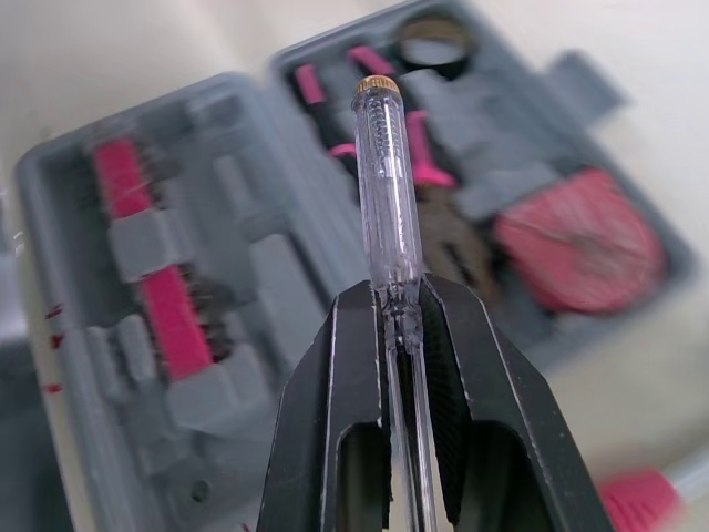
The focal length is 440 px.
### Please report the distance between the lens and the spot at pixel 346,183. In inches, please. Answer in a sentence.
The spot at pixel 346,183 appears at a camera distance of 7.5 in.

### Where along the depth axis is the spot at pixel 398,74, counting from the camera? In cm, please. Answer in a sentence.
Along the camera's viewing axis, the spot at pixel 398,74 is 21.5 cm out.

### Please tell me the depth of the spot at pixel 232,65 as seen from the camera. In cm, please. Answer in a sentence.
The spot at pixel 232,65 sits 24.0 cm from the camera.

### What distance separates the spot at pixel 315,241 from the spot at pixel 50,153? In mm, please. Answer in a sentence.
The vector from the spot at pixel 315,241 to the spot at pixel 50,153 has a length of 134 mm.

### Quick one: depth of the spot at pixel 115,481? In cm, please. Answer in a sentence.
The camera sees the spot at pixel 115,481 at a depth of 15.0 cm.

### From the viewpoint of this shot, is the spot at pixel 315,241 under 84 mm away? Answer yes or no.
No

